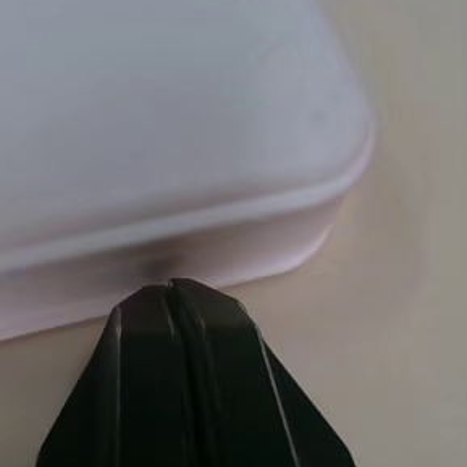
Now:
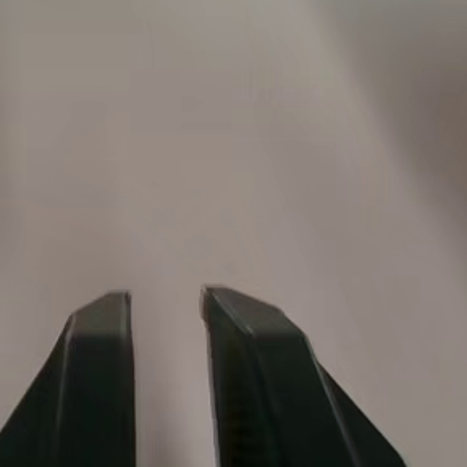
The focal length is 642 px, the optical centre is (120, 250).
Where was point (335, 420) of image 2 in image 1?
on the gripper
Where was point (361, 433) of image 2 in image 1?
on the gripper
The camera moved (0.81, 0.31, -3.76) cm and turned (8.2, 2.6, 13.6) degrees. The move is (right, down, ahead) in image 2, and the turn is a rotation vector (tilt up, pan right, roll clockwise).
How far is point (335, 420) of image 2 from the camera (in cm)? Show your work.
Match in image 1: it moves with the camera, so can't triangulate
Estimated depth ≈ 6.5 cm
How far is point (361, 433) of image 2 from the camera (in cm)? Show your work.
Match in image 1: it moves with the camera, so can't triangulate
Estimated depth ≈ 6.5 cm
